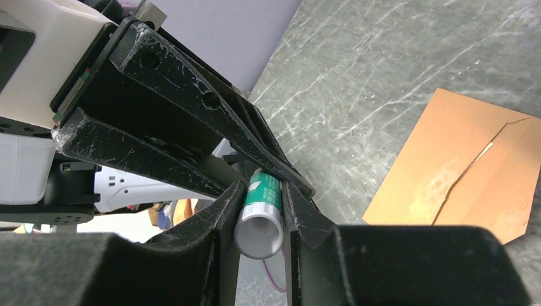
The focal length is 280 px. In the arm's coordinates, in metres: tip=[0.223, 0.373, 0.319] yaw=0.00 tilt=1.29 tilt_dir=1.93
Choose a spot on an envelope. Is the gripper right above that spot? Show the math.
Envelope: at (460, 181)
Spot straight below the gripper: (264, 186)
Error right in the picture ≈ 0.001 m
Error up in the picture ≈ 0.029 m
Picture right, in the arm's axes = (cos(yaw), sin(yaw)) = (cos(0.00), sin(0.00)) = (1.000, 0.000)
Picture up, in the arm's axes = (-sin(yaw), cos(yaw)) = (0.000, 1.000)
Move = error right × picture right + error up × picture up = 0.001 × (1.000, 0.000) + 0.029 × (0.000, 1.000) = (0.001, 0.029) m
Goal = tip + move = (0.223, 0.373) + (0.001, 0.029) = (0.224, 0.402) m
Distance to move = √(0.001² + 0.029²) = 0.029 m
Lined up (within 0.02 m)? 0.029 ≥ 0.02, so no
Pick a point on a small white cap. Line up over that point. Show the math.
Small white cap: at (259, 227)
Spot straight below the gripper: (264, 186)
Error right in the picture ≈ 0.024 m
Error up in the picture ≈ -0.021 m
Picture right, in the arm's axes = (cos(yaw), sin(yaw)) = (cos(0.00), sin(0.00)) = (1.000, 0.000)
Picture up, in the arm's axes = (-sin(yaw), cos(yaw)) = (0.000, 1.000)
Move = error right × picture right + error up × picture up = 0.024 × (1.000, 0.000) + (-0.021) × (0.000, 1.000) = (0.024, -0.021) m
Goal = tip + move = (0.223, 0.373) + (0.024, -0.021) = (0.247, 0.352) m
Distance to move = √(0.024² + (-0.021)²) = 0.032 m
Already lined up (within 0.02 m)? 0.032 ≥ 0.02, so no
